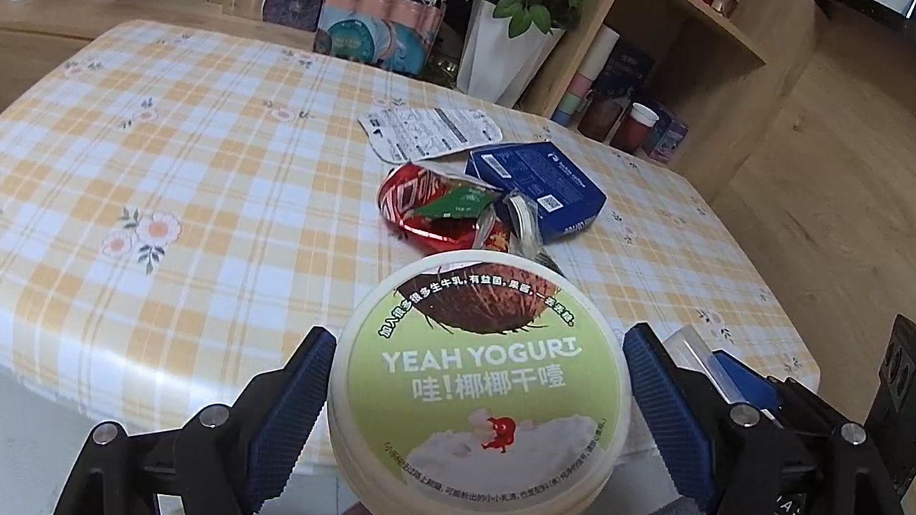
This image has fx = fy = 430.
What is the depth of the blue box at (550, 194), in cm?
50.0
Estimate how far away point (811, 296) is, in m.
0.657
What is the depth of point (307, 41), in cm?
71.3
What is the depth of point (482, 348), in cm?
10.7
